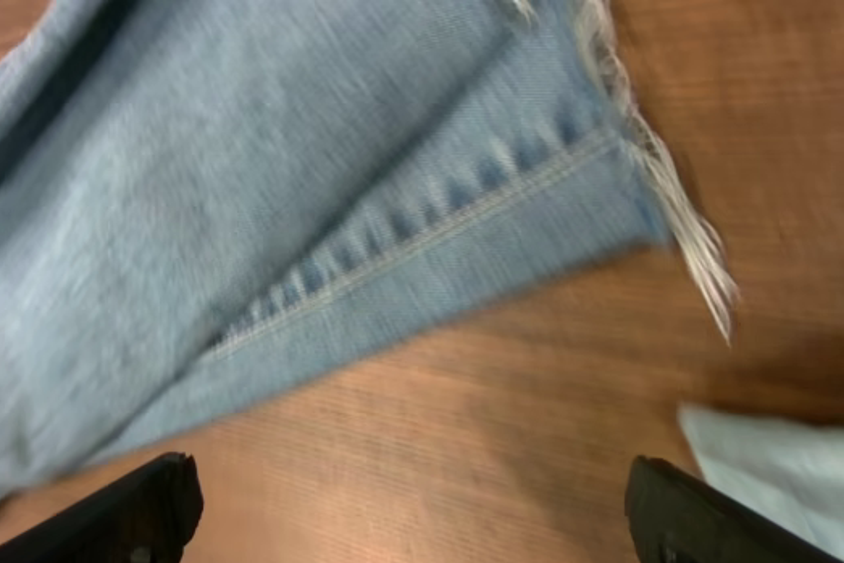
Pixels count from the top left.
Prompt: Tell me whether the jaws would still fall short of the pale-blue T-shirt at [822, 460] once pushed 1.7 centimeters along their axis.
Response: No.

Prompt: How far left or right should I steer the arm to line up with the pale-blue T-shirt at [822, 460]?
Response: 8.0 centimeters right or so.

